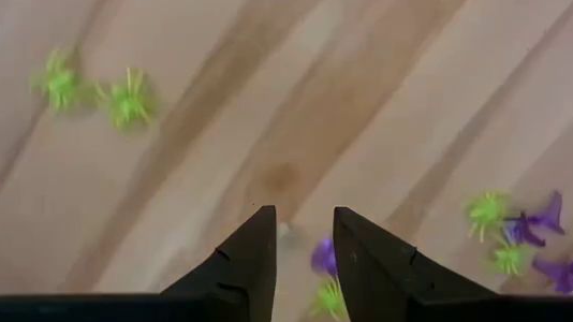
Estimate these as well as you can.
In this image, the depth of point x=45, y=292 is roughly 19.9 cm.
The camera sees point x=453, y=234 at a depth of 20.7 cm.
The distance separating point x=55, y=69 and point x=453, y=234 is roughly 23.3 cm.
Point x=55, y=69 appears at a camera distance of 16.5 cm.
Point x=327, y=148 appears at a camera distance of 18.7 cm.
